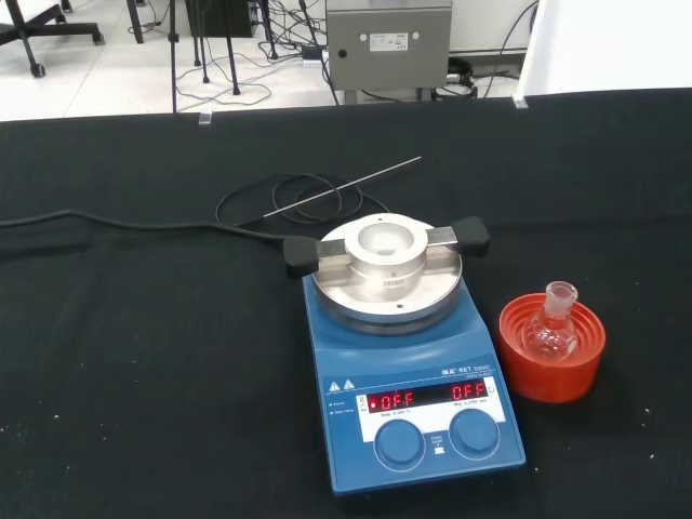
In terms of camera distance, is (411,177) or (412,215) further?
(411,177)

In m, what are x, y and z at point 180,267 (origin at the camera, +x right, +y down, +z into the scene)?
(-0.195, 0.008, 0.762)

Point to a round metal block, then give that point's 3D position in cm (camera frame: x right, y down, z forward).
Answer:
[387, 263], at (3.4, 0.2, 58.2)

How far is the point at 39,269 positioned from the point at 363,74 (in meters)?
1.878

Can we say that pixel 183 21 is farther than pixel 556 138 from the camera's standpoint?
Yes

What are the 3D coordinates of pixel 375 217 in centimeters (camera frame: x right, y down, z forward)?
(2.6, -4.1, 63.3)

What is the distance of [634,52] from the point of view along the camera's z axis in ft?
4.439

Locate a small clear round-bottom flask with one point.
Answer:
(553,332)

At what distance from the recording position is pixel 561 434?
0.582 metres

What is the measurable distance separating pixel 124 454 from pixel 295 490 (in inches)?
6.04

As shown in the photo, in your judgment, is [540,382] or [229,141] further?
[229,141]

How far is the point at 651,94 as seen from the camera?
42.14 inches

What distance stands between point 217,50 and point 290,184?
237.9 centimetres

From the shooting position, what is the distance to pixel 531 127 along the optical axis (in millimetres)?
999

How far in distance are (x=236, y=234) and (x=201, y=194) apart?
4.09 inches

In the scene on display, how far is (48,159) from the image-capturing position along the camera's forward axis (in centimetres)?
94.6

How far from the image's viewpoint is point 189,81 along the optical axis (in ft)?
9.231

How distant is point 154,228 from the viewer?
2.676ft

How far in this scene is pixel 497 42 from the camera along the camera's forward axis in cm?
280.6
